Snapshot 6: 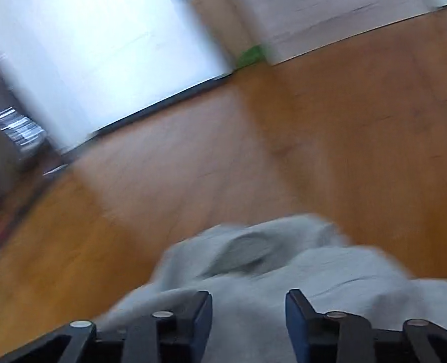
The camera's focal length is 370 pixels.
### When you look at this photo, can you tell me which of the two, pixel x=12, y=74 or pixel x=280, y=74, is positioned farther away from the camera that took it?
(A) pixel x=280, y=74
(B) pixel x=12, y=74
B

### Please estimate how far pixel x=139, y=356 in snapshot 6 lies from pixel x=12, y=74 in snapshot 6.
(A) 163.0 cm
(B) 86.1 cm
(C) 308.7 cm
A

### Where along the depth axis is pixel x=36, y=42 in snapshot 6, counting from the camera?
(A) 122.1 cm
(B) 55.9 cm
A

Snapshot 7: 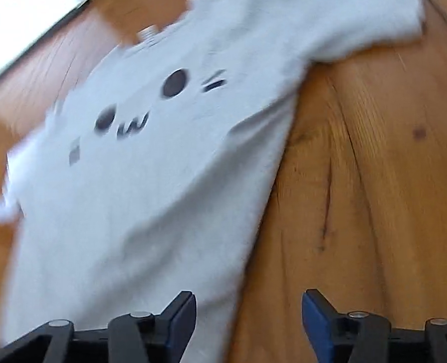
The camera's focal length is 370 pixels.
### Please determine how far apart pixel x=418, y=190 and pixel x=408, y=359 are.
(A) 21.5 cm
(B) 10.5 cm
A

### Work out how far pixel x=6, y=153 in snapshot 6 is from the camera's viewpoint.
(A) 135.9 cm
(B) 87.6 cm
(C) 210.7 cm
C

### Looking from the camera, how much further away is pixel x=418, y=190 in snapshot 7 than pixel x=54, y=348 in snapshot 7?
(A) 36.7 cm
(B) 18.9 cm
B

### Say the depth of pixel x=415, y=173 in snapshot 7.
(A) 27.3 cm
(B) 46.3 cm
A

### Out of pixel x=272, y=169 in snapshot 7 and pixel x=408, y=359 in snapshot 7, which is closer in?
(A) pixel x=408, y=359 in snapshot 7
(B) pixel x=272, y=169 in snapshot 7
A

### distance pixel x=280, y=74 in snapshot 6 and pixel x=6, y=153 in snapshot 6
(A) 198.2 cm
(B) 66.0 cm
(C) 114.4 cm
A

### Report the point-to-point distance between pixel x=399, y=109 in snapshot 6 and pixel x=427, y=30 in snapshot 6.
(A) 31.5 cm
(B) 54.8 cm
A

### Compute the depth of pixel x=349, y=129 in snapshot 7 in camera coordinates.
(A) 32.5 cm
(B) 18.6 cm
A

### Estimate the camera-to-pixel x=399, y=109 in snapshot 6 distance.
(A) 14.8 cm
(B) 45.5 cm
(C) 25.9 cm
B

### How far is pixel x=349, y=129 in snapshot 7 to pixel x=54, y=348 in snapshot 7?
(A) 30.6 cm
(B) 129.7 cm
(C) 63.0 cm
A

